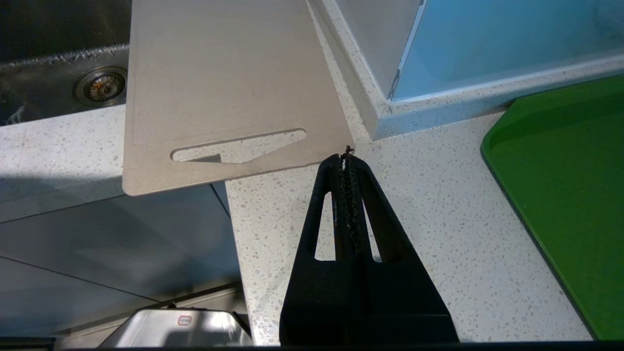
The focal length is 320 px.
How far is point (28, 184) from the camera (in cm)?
32.9
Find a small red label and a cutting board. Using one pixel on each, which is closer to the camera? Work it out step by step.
Small red label: pixel (185, 320), depth ≈ 84.1 cm
Cutting board: pixel (230, 84), depth ≈ 39.3 cm
Compare the depths: 39.3 < 84.1
Closer to the camera: cutting board
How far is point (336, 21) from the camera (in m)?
0.38
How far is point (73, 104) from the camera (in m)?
0.67
